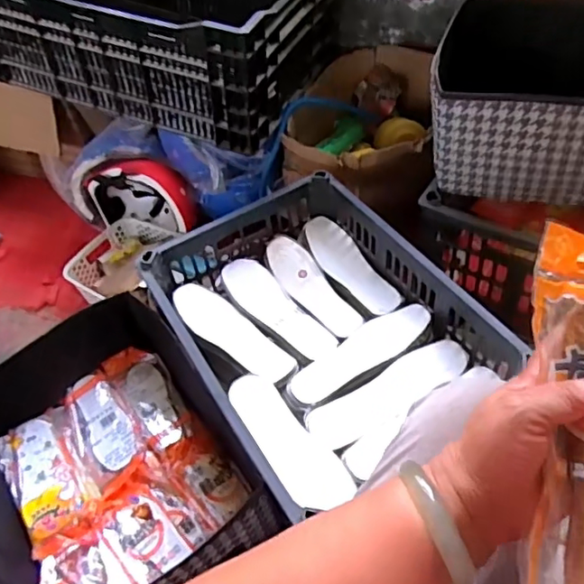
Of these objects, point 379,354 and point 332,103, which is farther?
point 332,103

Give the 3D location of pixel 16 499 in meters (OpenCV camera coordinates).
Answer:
(-0.403, 0.303, 0.891)

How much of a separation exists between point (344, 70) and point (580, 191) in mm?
586

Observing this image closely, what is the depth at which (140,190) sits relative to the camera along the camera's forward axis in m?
1.207

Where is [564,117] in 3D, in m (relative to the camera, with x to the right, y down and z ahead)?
(0.361, -0.230, 0.744)

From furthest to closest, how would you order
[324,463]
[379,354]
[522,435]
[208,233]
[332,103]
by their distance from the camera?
[332,103]
[208,233]
[379,354]
[324,463]
[522,435]

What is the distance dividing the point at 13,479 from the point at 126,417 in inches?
7.07

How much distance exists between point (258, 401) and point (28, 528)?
39.4 cm

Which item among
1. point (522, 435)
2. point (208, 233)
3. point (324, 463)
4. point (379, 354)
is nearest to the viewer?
point (522, 435)

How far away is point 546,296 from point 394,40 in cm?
103.1

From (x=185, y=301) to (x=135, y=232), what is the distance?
38.3 centimetres

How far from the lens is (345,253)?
96.3 centimetres

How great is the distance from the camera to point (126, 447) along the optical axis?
37.03 inches

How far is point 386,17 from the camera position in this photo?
1192 millimetres

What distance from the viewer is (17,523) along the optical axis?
86.5cm

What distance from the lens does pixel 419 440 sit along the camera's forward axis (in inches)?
17.42

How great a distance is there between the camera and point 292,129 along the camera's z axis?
107.4 cm

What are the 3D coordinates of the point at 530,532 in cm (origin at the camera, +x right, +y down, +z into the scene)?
(13.0, 13.0, 32.0)

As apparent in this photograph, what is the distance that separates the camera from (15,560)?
830mm

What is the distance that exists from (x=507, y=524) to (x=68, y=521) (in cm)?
73.4

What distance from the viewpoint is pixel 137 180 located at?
1145 mm

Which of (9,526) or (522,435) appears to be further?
(9,526)

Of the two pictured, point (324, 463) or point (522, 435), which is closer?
point (522, 435)
